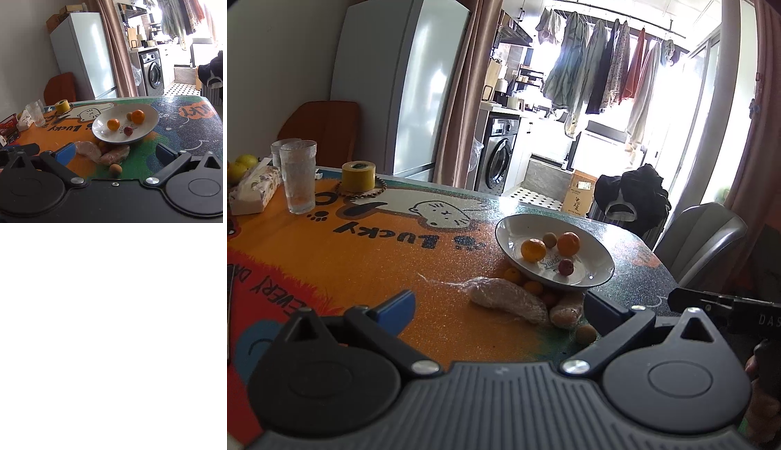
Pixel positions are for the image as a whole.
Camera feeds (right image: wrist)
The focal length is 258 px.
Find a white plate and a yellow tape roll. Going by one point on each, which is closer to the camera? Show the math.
White plate: pixel (594, 258), depth ≈ 42.9 cm
Yellow tape roll: pixel (358, 176), depth ≈ 48.1 cm
Compare the depths: 42.9 < 48.1
Closer to the camera: white plate
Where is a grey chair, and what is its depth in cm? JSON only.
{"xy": [701, 238], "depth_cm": 88.1}
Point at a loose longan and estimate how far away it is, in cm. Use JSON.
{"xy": [585, 334], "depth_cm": 27.8}
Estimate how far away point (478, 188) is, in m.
1.915
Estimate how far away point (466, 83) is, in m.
1.137
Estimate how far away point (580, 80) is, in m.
1.818
